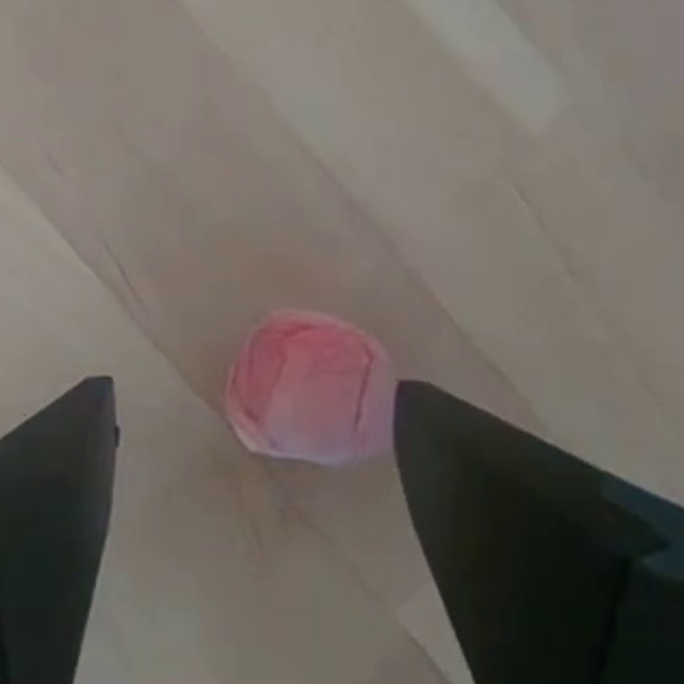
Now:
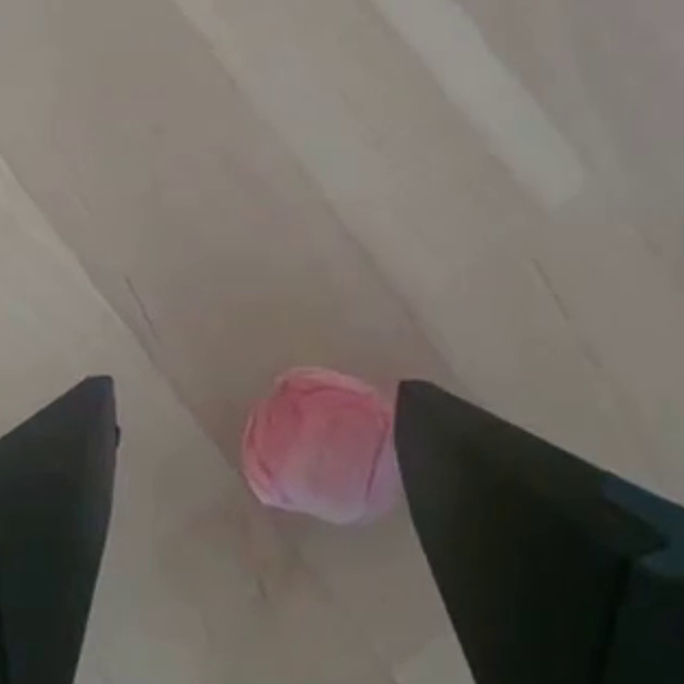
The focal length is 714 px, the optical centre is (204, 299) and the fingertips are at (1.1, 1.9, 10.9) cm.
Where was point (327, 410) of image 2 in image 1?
[310, 350]
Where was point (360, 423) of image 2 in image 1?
[344, 361]
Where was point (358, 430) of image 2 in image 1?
[342, 368]
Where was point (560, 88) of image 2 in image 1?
[541, 8]
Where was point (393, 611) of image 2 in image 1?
[388, 552]
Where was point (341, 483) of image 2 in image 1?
[328, 424]
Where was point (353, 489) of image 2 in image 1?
[341, 428]
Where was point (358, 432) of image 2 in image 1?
[342, 370]
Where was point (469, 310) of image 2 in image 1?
[453, 242]
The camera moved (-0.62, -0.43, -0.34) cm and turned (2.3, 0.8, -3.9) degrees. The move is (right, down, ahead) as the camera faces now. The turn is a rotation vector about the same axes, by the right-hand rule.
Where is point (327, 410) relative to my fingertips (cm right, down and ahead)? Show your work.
In image 1: (310, 350)
Lens distortion: small
Without the rotation = (310, 350) rotated by (-2.3, -0.8, 3.9) degrees = (296, 386)
Shift in x = 296 - 327 = -31 px
Pixels from centre = 296 - 204 = 92 px
Depth = (focal length * move right - pixels from centre * move ahead) / shift = (714 * (-0.62) - 92 * (-0.34)) / (-31) = (-442.68 - (-31.28)) / (-31) = -411.4 / (-31) = 13.3 cm
Right of the camera = (x - centre x) * depth / focal length = (327 - 204) * 13.3 / 714 = 2.3 cm
Down from the camera = (y - centre y) * depth / focal length = (410 - 299) * 13.3 / 714 = 2.1 cm
From the fingertips = (right, down, depth) - fingertips = (2.3, 2.1, 13.3) - (1.1, 1.9, 10.9) = (1.2, 0.2, 2.4) cm
Is that point where the fingertips would close? no
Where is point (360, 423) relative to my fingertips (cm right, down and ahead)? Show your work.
In image 1: (344, 361)
Lens distortion: small
Without the rotation = (344, 361) rotated by (-2.3, -0.8, 3.9) degrees = (329, 399)
Shift in x = 329 - 360 = -31 px
Pixels from centre = 329 - 204 = 125 px
Depth = (focal length * move right - pixels from centre * move ahead) / shift = (714 * (-0.62) - 125 * (-0.34)) / (-31) = (-442.68 - (-42.5)) / (-31) = -400.18 / (-31) = 12.9 cm
Right of the camera = (x - centre x) * depth / focal length = (360 - 204) * 12.9 / 714 = 2.8 cm
Down from the camera = (y - centre y) * depth / focal length = (423 - 299) * 12.9 / 714 = 2.2 cm
From the fingertips = (right, down, depth) - fingertips = (2.8, 2.2, 12.9) - (1.1, 1.9, 10.9) = (1.7, 0.3, 2.0) cm
Is that point where the fingertips would close? no
